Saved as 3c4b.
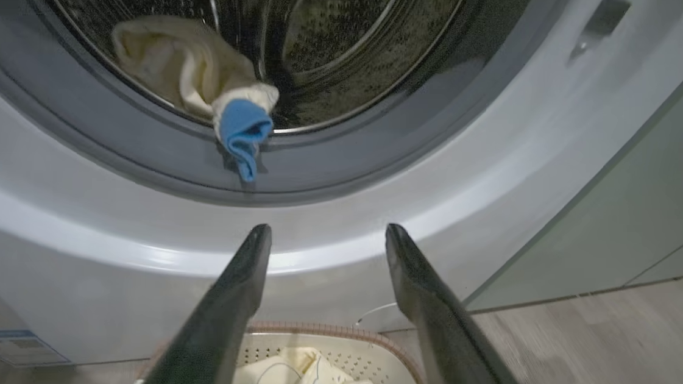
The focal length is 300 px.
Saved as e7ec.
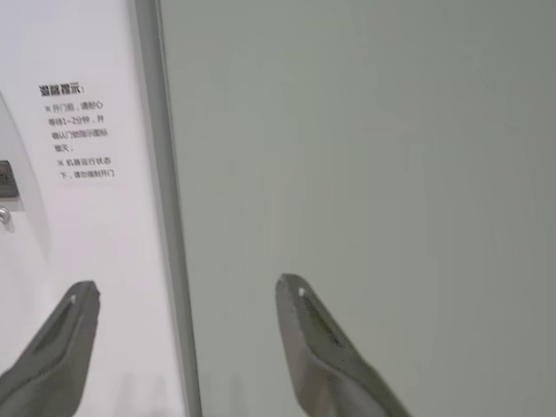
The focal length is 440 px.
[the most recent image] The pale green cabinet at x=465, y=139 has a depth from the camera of 210 millimetres.
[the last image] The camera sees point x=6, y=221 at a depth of 240 millimetres.
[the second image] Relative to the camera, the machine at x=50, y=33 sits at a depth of 179 millimetres.
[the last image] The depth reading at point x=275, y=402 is 283 millimetres.
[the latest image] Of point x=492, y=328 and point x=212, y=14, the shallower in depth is point x=212, y=14.
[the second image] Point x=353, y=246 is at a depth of 232 millimetres.
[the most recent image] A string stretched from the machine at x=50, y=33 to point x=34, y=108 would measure 36 millimetres.
